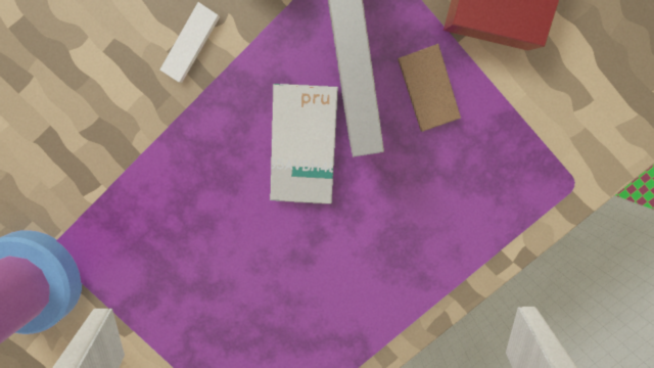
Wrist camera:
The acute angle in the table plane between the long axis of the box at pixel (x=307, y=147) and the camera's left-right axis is 87 degrees.
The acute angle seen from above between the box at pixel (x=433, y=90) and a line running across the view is 70 degrees.
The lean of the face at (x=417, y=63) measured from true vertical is 90 degrees.
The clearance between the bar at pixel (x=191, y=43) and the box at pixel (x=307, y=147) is 6.6 cm.
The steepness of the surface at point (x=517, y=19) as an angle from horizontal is 0 degrees.
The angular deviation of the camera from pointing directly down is 11 degrees.
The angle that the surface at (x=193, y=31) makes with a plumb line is 90 degrees.
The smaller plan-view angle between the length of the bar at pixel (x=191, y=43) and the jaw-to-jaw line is 57 degrees.
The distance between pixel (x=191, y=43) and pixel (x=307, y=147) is 12.4 cm.
